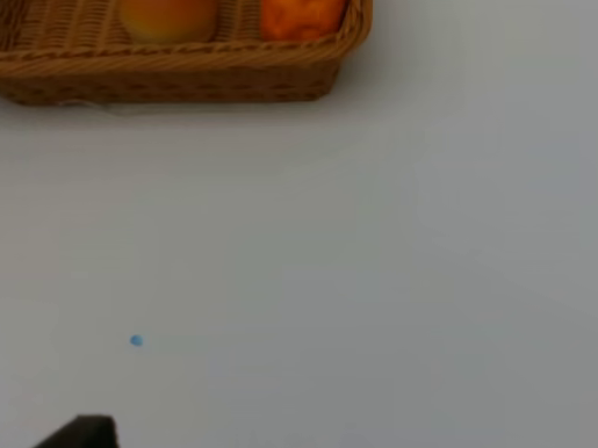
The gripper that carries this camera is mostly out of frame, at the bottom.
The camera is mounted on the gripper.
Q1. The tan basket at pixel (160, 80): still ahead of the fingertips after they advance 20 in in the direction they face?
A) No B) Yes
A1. A

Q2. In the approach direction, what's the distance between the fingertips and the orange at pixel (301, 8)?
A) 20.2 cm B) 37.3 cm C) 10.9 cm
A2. B

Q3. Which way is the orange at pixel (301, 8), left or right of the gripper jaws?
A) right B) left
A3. B

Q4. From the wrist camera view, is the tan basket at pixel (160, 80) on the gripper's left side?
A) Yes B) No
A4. A

